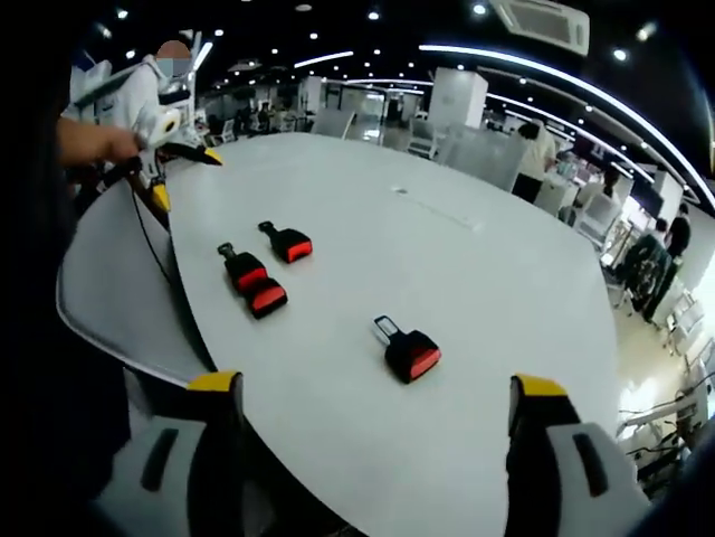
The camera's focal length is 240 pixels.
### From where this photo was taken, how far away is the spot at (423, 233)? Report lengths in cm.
49.4 centimeters.

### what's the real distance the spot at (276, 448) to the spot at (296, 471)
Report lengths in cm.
3.0 centimeters.

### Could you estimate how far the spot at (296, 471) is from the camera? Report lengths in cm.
14.9 centimeters.

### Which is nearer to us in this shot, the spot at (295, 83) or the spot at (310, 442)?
The spot at (310, 442).

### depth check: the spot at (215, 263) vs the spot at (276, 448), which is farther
The spot at (215, 263).

